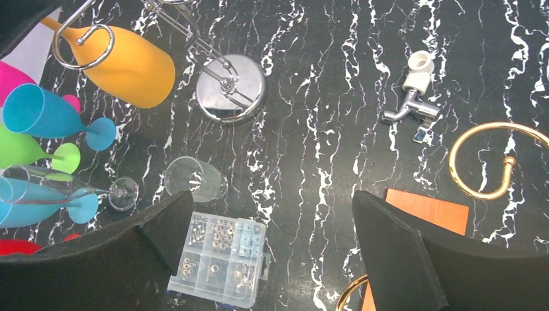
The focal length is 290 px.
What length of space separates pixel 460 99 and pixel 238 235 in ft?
1.446

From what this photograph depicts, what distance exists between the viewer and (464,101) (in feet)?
1.577

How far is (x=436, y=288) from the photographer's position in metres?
0.072

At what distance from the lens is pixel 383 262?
0.349ft

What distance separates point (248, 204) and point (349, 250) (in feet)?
0.632

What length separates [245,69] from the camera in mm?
558

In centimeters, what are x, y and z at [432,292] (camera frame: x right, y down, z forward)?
(4.1, 3.6, 7.4)

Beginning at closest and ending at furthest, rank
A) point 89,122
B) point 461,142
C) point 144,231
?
point 144,231
point 461,142
point 89,122

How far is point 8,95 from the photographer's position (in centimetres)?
51.0

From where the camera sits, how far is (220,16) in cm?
62.0

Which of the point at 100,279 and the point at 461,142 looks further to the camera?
the point at 461,142

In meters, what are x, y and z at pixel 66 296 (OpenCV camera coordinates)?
(-0.044, 0.030, 0.060)

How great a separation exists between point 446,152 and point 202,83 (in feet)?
1.510

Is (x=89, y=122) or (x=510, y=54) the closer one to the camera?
(x=510, y=54)

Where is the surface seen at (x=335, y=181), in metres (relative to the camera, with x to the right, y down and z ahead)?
(0.106, 0.045, 0.500)

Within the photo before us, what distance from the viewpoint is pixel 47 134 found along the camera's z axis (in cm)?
48.8

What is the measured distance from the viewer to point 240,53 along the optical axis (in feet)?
1.939

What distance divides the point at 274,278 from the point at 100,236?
1.473 ft

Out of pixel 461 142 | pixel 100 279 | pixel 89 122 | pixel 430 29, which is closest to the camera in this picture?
pixel 100 279

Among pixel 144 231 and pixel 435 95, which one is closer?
pixel 144 231

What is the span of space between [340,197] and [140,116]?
17.55 inches

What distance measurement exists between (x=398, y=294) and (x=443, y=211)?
0.408 meters

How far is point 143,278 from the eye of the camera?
0.094 metres
